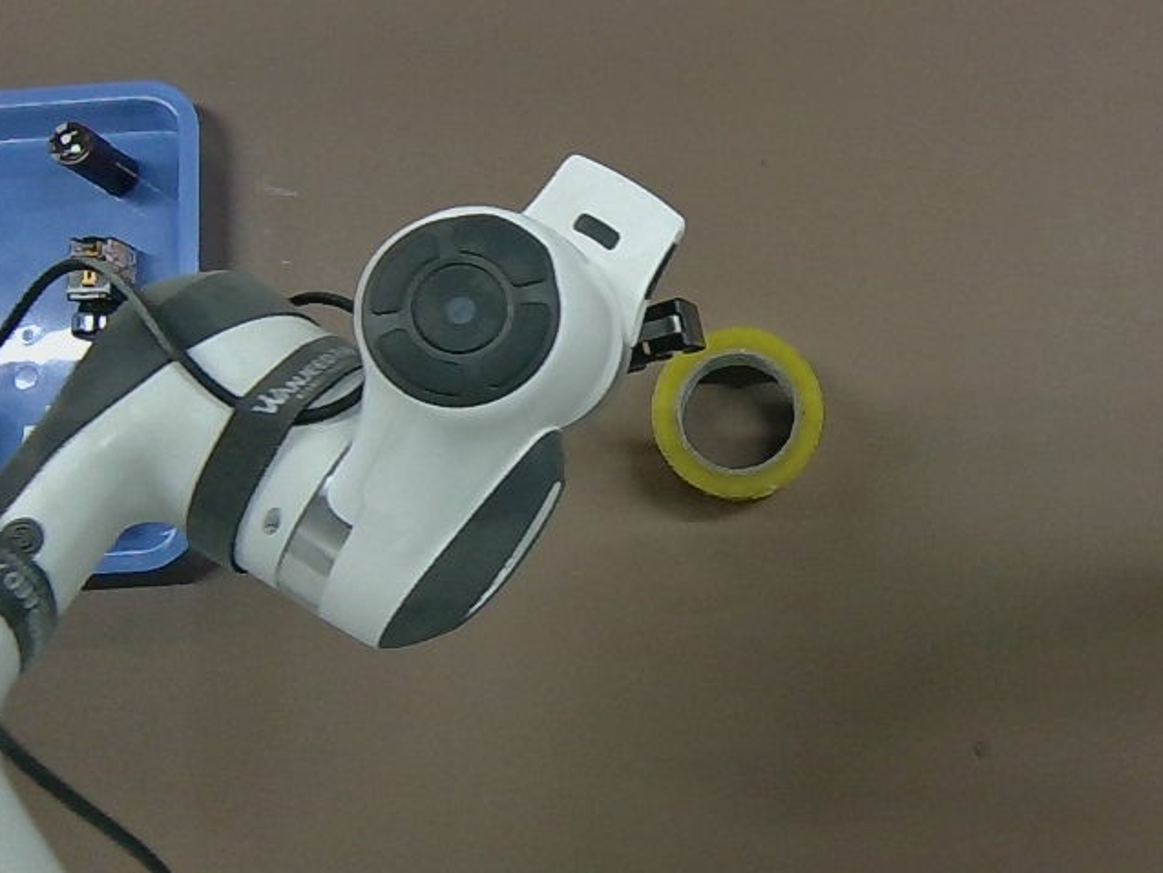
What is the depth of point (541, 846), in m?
0.83
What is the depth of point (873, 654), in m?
0.84
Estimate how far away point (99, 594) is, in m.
0.84
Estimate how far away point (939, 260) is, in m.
0.87
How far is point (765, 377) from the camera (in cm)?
85.3
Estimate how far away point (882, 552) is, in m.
0.85
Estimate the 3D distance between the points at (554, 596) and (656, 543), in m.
0.08
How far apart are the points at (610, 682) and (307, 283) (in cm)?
34.7
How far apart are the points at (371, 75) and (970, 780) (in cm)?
64.1
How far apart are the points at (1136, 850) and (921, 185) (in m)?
0.47
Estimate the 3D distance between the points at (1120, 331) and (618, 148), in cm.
37.2
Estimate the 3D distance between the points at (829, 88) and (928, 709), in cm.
43.6
